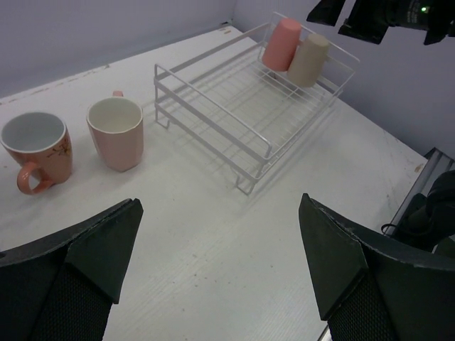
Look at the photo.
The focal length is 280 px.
(1) To grasp the pink mug @ (114, 117), what opening width is needed (millimetres)? Answer in JSON.
Solution: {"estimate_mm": 78}
(2) which is deeper the dish rack @ (240, 108) or the pink mug @ (114, 117)
Answer in JSON.
Solution: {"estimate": "dish rack"}
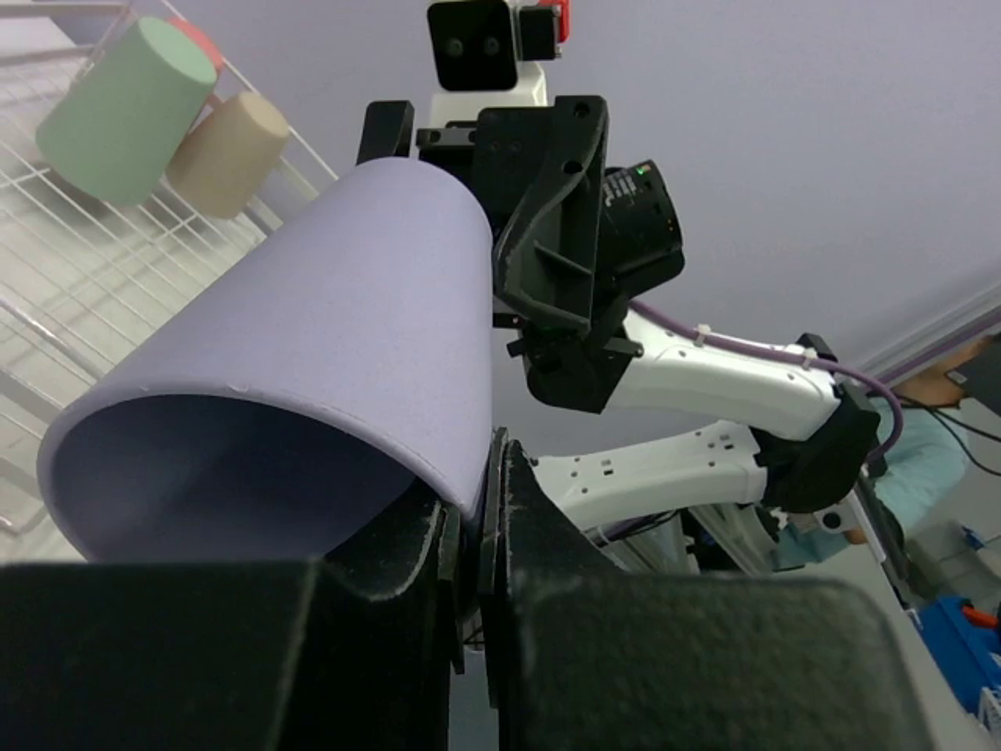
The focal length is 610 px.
(3) which is deeper the mint green cup @ (113, 133) or the beige cup @ (221, 165)
Answer in JSON.
Solution: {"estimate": "beige cup"}
